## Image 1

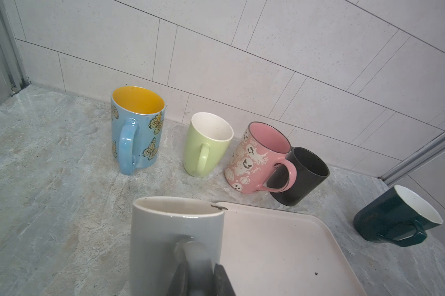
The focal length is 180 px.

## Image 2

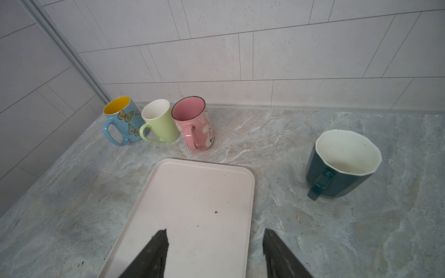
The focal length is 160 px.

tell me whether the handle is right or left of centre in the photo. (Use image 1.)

Left.

